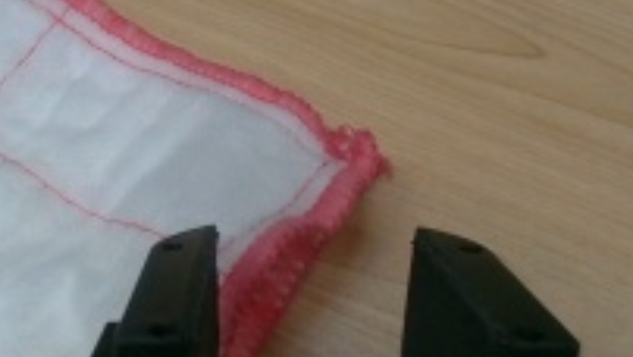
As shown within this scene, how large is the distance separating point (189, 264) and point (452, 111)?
98 millimetres

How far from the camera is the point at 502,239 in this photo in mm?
146

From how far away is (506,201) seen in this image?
15.2 cm

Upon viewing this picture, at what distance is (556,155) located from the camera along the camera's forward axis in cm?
16.0

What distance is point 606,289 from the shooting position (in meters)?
0.140

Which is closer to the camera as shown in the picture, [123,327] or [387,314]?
[123,327]

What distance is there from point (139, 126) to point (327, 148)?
0.137 ft

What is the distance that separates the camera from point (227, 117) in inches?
5.97

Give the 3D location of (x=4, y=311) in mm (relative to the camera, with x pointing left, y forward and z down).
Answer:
(59, 122, 25)

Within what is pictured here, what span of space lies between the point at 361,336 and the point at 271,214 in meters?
0.030

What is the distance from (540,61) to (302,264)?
0.084 meters

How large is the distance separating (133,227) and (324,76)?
64 mm

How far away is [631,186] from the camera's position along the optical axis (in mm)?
155

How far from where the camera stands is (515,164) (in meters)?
0.158

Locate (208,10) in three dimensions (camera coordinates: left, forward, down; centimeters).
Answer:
(3.0, 18.7, -4.5)

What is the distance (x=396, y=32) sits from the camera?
18.2 cm

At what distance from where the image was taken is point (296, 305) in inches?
5.35

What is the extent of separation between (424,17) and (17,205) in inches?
4.42

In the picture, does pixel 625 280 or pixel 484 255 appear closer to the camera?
pixel 484 255

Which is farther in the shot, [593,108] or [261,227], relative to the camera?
[593,108]

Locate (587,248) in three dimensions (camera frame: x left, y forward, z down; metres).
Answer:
(-0.055, 0.146, 0.015)

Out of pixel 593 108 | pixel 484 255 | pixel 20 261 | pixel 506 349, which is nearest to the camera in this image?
pixel 506 349

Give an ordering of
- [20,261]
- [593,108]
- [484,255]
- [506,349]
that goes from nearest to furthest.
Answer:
1. [506,349]
2. [484,255]
3. [20,261]
4. [593,108]
